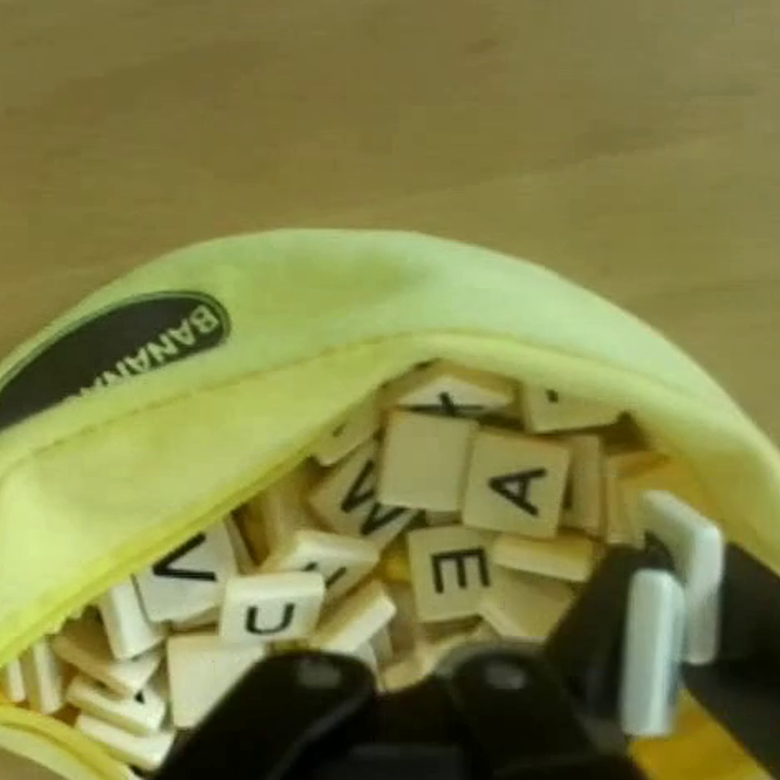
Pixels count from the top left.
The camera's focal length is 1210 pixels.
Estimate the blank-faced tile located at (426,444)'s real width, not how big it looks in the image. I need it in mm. Something like 17 millimetres.
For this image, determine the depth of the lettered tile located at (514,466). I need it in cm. It's about 23.9 centimetres away.
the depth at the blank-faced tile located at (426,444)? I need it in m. Looks like 0.237 metres.
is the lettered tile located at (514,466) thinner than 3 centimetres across yes
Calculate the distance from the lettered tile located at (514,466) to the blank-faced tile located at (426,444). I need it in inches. Roughly 0.7 inches.
